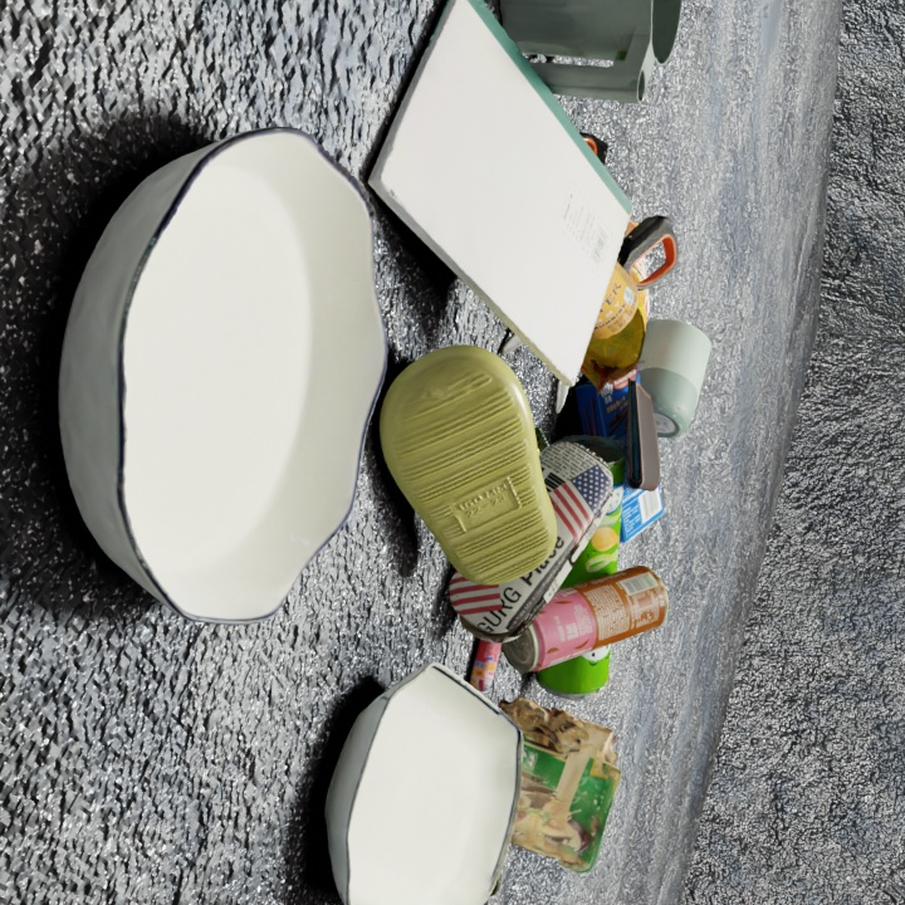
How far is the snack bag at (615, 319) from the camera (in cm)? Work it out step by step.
Edge pixels: (636, 279), (600, 390)
Physical size across the view: about 10.8 cm
Apparent size = sqrt((636 - 600)^2 + (390 - 279)^2) = 117 px
Focal length: about 1150 px
Distance from the camera = focal length * physical size / apparent size = 1150 * 10.8 / 117 = 106.2 cm
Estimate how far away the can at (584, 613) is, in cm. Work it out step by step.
Edge pixels: (502, 648), (666, 587)
Physical size across the view: about 14.8 cm
Apparent size = sqrt((666 - 502)^2 + (648 - 587)^2) = 175 px
Distance from the camera = focal length * physical size / apparent size = 1150 * 14.8 / 175 = 97.3 cm
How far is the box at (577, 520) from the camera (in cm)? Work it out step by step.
Edge pixels: (606, 439), (470, 630)
Physical size across the view: about 17.3 cm
Apparent size = sqrt((606 - 470)^2 + (630 - 439)^2) = 234 px
Distance from the camera = focal length * physical size / apparent size = 1150 * 17.3 / 234 = 85.0 cm
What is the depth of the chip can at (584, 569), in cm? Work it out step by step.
Edge pixels: (621, 454), (556, 694)
Physical size across the view: about 22.7 cm
Apparent size = sqrt((621 - 556)^2 + (694 - 454)^2) = 249 px
Distance from the camera = focal length * physical size / apparent size = 1150 * 22.7 / 249 = 104.8 cm
